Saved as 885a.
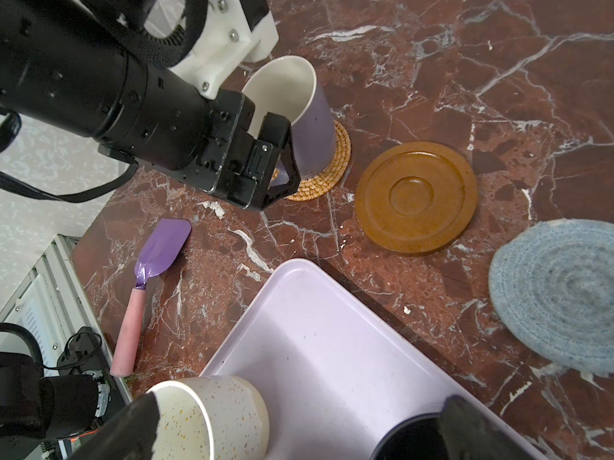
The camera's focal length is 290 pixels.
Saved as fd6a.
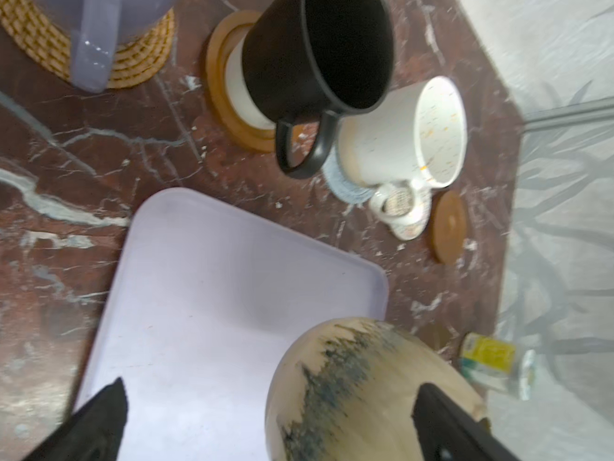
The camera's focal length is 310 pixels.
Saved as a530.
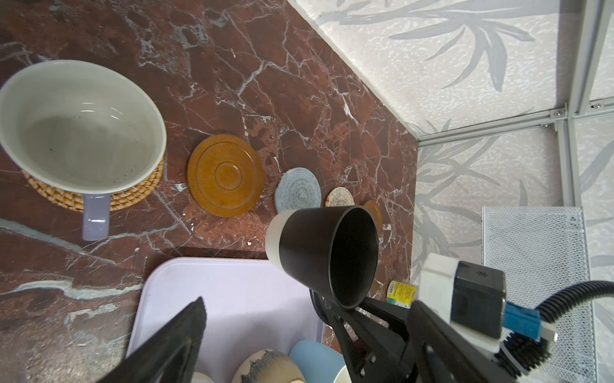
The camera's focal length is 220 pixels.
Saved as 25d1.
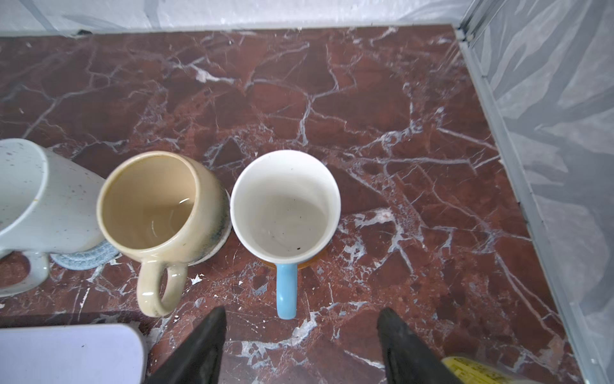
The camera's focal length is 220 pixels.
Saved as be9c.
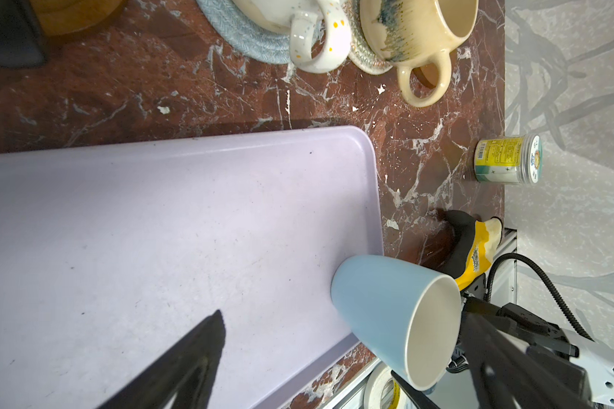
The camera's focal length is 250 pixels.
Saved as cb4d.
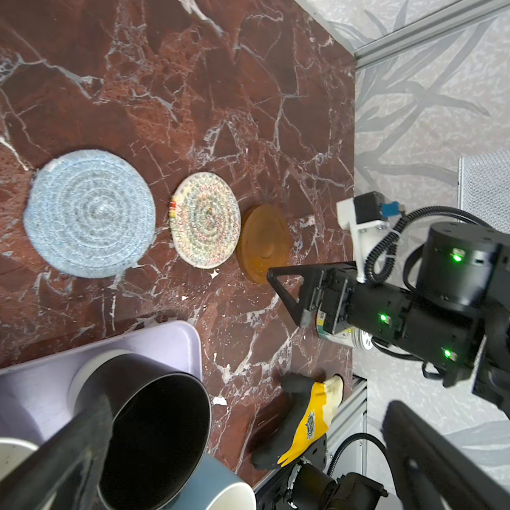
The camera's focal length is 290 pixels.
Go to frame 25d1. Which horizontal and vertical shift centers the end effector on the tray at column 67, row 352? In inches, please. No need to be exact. It needs 10 in left and 6 in down.
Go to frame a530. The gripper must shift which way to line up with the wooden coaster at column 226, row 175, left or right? Should be left.
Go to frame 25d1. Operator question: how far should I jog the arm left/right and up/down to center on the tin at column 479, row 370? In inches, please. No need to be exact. Go 6 in right and 5 in down.
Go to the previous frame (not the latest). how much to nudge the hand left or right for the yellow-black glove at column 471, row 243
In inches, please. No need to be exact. My estimate is 8 in right.
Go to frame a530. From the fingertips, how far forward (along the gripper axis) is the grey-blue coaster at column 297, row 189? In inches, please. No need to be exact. The grey-blue coaster at column 297, row 189: 12 in.
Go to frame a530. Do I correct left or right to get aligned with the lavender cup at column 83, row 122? Easy: left.
